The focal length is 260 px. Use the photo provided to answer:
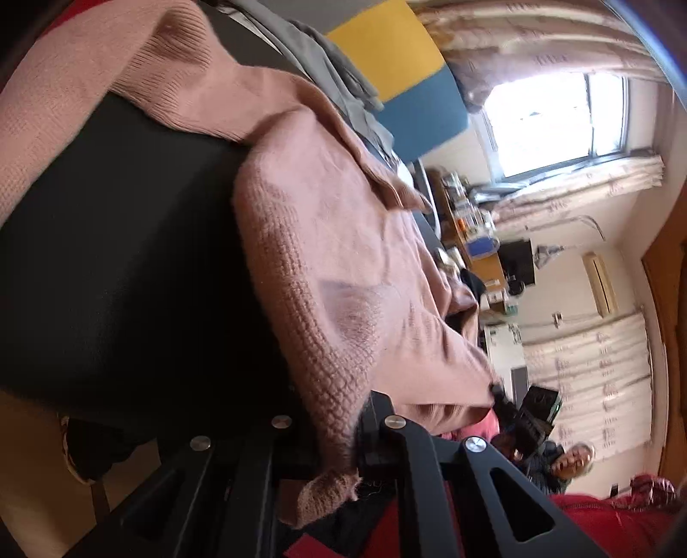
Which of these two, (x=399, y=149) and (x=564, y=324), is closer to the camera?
(x=399, y=149)

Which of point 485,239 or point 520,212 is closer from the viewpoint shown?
point 520,212

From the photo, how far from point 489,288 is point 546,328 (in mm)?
1075

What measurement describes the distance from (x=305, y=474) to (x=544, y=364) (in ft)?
10.807

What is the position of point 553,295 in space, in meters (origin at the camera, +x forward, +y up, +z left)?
(2.349, 0.036, -2.537)

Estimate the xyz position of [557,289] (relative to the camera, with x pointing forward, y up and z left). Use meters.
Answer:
(2.319, 0.102, -2.594)

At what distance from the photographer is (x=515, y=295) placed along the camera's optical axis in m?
2.297

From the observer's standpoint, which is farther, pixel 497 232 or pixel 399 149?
pixel 497 232

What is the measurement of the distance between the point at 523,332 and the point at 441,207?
2.095 metres

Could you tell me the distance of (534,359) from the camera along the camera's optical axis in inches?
92.75

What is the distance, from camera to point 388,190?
1.252ft

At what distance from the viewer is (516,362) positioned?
2.417 meters

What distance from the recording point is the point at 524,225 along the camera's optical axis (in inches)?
65.65

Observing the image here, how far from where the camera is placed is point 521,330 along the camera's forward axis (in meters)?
2.547

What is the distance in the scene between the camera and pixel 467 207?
1410 millimetres

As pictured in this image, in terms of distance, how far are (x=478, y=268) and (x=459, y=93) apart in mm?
1804

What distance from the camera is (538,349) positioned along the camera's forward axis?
7.752 feet

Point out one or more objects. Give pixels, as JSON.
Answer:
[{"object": "pink knitted sweater", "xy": [344, 258]}, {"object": "black table", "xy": [129, 258]}]
